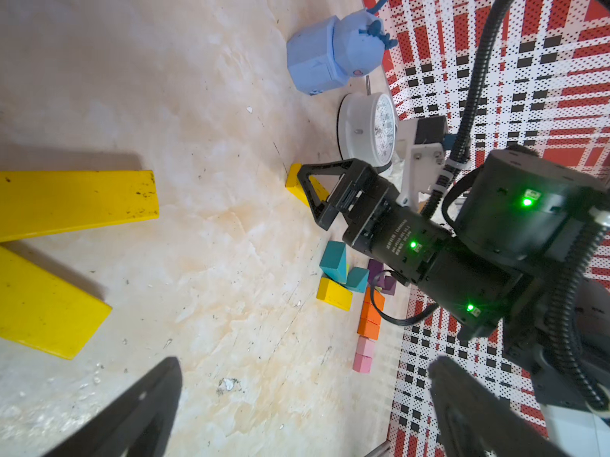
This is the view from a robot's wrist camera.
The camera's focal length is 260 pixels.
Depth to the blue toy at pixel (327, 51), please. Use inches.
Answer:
Around 10.0 inches.
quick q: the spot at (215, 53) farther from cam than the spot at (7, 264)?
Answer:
yes
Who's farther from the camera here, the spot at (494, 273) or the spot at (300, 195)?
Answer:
Looks like the spot at (300, 195).
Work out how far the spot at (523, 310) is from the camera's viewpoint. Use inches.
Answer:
It's about 6.9 inches away.
